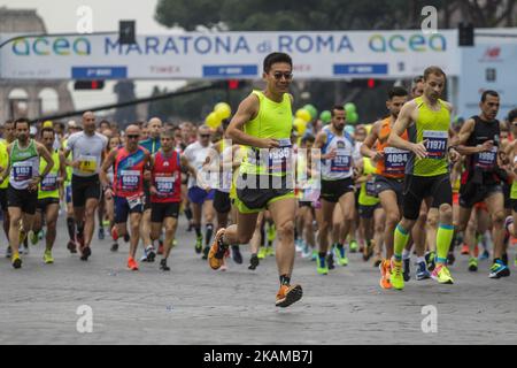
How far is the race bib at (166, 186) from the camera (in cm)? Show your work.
Endpoints: (154, 180), (174, 180)
Physical size: about 24.9 cm
Apparent size = 174 - 154 = 20 px
Focal length: about 1440 px
Depth = focal length * physical size / apparent size = 1440 * 24.9 / 20 = 1792.8 cm
